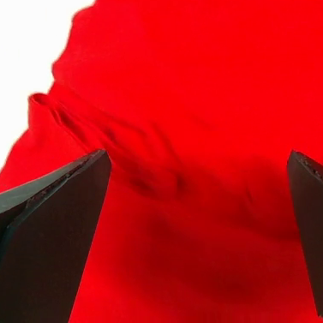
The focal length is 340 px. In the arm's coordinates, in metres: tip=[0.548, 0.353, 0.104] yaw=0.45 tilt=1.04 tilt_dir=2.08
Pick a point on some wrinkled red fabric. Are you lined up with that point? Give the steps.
Wrinkled red fabric: at (263, 40)
Spot straight below the gripper: (211, 164)
Error right in the image: about 0.034 m
Error up in the image: about 0.084 m
Image right, in the arm's axes = (cos(yaw), sin(yaw)) = (cos(0.45), sin(0.45)) = (0.900, 0.435)
Image up, in the arm's axes = (-sin(yaw), cos(yaw)) = (-0.435, 0.900)
Move = error right * image right + error up * image up = 0.034 * (0.900, 0.435) + 0.084 * (-0.435, 0.900) = (-0.006, 0.090) m
Goal = tip + move = (0.548, 0.353) + (-0.006, 0.090) = (0.542, 0.443) m
Distance to move = sqrt((-0.006)^2 + 0.090^2) = 0.090 m
Lined up (within 0.02 m)? 0.090 >= 0.02, so no
